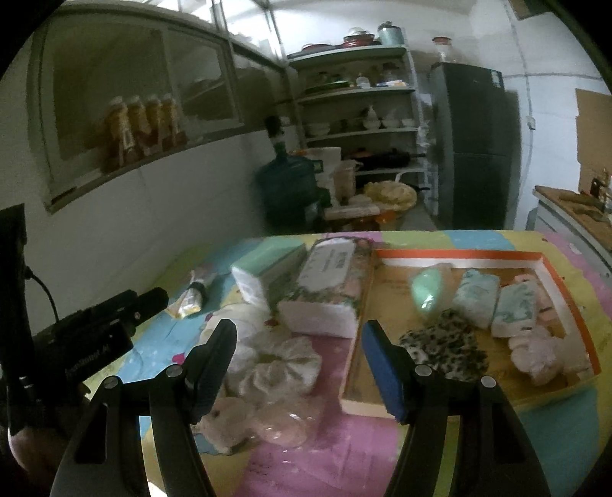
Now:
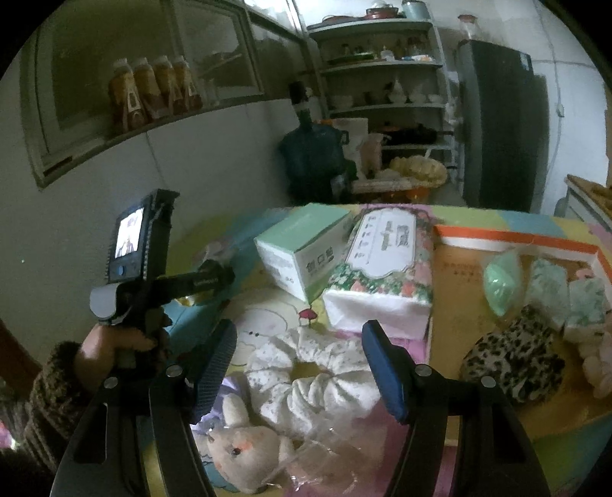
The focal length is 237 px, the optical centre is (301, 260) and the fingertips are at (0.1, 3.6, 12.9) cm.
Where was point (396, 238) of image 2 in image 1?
[335, 262]
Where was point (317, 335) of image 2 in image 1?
[276, 336]
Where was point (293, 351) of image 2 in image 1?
[259, 347]
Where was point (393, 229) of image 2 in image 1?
[335, 256]
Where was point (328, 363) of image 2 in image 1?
[282, 353]
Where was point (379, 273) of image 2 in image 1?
[317, 288]
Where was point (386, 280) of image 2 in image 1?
[321, 293]
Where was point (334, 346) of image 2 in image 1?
[287, 342]
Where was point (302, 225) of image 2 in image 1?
[267, 254]
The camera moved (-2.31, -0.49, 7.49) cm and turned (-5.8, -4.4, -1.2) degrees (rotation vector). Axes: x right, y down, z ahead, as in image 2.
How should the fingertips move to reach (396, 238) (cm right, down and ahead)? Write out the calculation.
Match in image 1: (335, 262)
Lens distortion: too large to triangulate
Depth ≈ 19.7 cm
Right of the camera ≈ 8.5 cm
Down from the camera ≈ -2.0 cm
From the fingertips = (right, down, depth) - fingertips = (8.5, -2.0, 19.7) - (0.1, 3.6, 12.9) = (8.4, -5.6, 6.8) cm
Between the fingers? no
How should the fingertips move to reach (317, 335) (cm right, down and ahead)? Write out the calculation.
Match in image 1: (276, 336)
Lens distortion: small
Without the rotation = (276, 336) rotated by (5.8, 4.4, 1.2) degrees = (293, 310)
Parallax in y = 310 - 335 = -25 px
Pixels from centre = 310 - 260 = 50 px
Depth = (focal length × move down - pixels from centre × move ahead) / parallax = (237 × (-0.49) - 50 × 7.49) / (-25) = (-116.13 - 374.5) / (-25) = -490.63 / (-25) = 19.6 cm
Right of the camera ≈ 1.4 cm
Down from the camera ≈ 6.4 cm
From the fingertips = (right, down, depth) - fingertips = (1.4, 6.4, 19.6) - (0.1, 3.6, 12.9) = (1.3, 2.8, 6.7) cm
Between the fingers? no
